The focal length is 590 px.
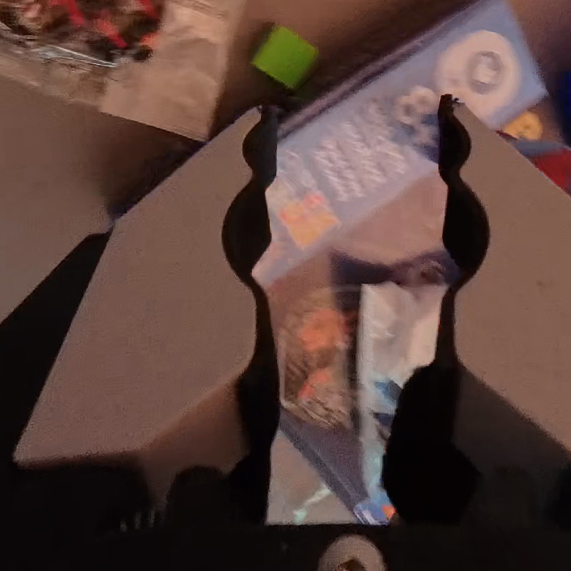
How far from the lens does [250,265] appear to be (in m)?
0.104

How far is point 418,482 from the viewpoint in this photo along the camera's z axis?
21.1cm

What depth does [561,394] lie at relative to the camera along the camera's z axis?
0.069 m

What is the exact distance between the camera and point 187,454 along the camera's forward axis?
7.2 centimetres
